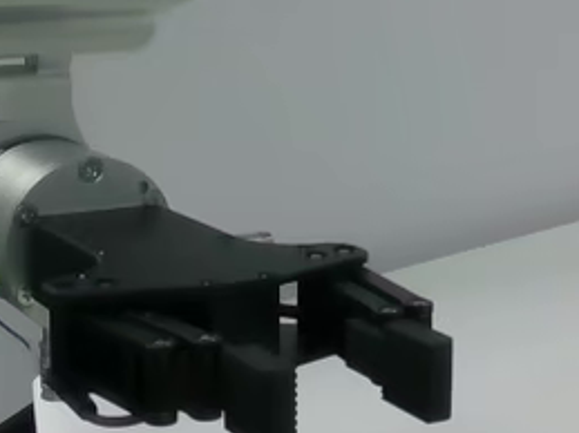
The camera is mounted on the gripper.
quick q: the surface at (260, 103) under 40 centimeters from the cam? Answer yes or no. no
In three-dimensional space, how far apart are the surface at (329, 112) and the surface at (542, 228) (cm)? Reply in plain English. About 16.2 centimeters.
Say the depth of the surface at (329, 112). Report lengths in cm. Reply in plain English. Its depth is about 87.8 centimeters.
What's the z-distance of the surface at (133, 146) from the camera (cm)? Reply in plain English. About 86.4 centimeters from the camera.
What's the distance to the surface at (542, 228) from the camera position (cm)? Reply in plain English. Its depth is about 91.2 centimeters.
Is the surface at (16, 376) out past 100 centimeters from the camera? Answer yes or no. yes
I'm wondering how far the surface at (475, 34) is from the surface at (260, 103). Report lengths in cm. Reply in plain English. Estimated: 14.8 centimeters.
